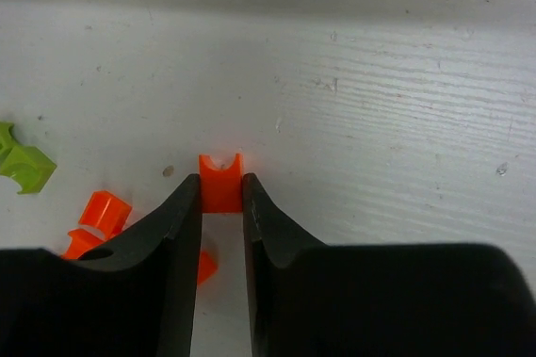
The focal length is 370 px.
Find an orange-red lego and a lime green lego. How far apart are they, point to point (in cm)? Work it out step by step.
Orange-red lego: at (220, 183), depth ≈ 14.6 cm
Lime green lego: at (25, 164), depth ≈ 16.4 cm
Offset across the image ≈ 8.7 cm
Depth offset = 16.4 - 14.6 = 1.8 cm
Straight-line distance = sqrt(offset across the image^2 + depth offset^2) = sqrt(8.7^2 + 1.8^2) = 8.9 cm
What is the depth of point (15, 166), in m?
0.164
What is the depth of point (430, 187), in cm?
13.9
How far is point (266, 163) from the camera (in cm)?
15.3
